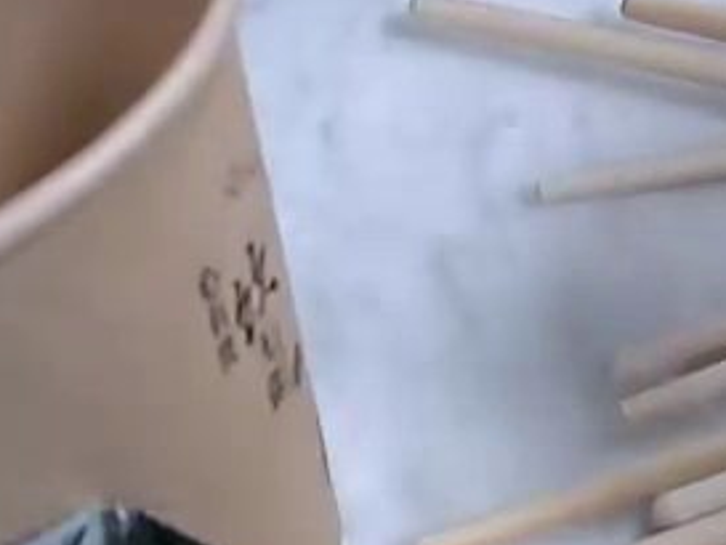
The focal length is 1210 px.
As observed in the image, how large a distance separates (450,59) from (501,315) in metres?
0.042

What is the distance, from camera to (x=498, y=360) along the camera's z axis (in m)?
0.173

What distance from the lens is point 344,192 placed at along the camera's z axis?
0.183m

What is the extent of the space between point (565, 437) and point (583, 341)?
14 millimetres

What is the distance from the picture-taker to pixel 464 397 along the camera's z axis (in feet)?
0.563

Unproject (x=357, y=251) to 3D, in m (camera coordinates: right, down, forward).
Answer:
(-0.001, -0.003, 0.180)

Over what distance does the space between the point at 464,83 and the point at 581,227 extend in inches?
1.13

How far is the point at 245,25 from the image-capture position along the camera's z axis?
7.68 inches

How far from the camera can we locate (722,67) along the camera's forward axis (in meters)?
0.187

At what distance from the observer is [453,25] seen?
19.1 cm

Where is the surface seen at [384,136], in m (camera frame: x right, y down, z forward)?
(0.003, -0.020, 0.186)

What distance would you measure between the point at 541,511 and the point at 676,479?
0.058 ft

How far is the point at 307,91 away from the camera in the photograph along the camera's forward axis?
19.0 cm

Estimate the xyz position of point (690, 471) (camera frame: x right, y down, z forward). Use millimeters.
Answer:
(42, 26, 167)

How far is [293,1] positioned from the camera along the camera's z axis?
19.6cm

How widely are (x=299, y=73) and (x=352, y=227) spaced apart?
0.028m

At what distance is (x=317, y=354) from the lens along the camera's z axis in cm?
17.4
